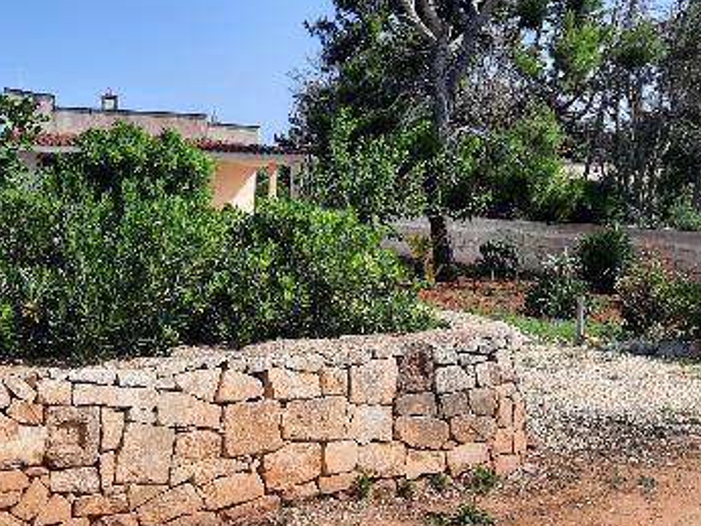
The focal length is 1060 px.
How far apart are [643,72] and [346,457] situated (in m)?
24.0

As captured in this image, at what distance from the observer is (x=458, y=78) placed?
25.3m

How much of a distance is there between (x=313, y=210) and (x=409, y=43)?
64.0 feet

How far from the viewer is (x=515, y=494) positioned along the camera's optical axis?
6.47m

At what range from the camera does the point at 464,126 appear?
2543 cm

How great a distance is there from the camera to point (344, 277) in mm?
6630

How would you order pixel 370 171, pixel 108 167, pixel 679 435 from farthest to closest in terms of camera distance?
1. pixel 370 171
2. pixel 108 167
3. pixel 679 435

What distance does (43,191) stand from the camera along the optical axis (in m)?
6.43

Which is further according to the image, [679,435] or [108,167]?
[108,167]

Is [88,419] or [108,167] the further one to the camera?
[108,167]

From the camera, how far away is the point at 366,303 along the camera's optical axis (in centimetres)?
685

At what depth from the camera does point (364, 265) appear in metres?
6.78

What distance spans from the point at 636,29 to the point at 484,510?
21546 mm

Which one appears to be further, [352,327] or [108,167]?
[108,167]

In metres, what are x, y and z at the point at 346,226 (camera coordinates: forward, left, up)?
(6.96, 0.03, 0.24)

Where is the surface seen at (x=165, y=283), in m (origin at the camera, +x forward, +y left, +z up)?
(5.81, 1.03, -0.11)

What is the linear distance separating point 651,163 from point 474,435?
23.0 meters

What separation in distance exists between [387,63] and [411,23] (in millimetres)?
1299

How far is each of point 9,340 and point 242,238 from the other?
1898 mm

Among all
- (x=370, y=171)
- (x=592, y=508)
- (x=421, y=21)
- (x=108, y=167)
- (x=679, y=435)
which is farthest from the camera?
(x=421, y=21)

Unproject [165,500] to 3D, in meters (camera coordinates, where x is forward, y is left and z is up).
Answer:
(5.47, 0.96, -1.23)

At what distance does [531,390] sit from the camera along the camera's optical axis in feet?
31.8

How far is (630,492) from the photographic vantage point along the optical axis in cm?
656
